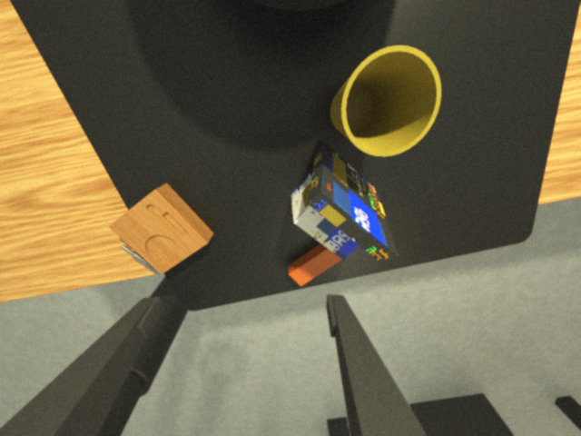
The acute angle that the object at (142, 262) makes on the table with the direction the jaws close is 48 degrees.
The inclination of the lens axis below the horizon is 67 degrees.
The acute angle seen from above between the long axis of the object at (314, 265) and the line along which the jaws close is 38 degrees.
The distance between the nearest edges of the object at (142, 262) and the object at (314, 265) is 17 cm.
